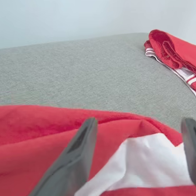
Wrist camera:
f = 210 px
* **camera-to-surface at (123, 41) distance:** 436 mm
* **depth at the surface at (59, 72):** 292 mm
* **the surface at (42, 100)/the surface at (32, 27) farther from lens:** The surface at (32, 27)
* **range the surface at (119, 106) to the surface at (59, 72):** 92 mm
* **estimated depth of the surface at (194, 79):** 351 mm
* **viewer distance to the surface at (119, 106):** 262 mm
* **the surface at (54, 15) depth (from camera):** 497 mm
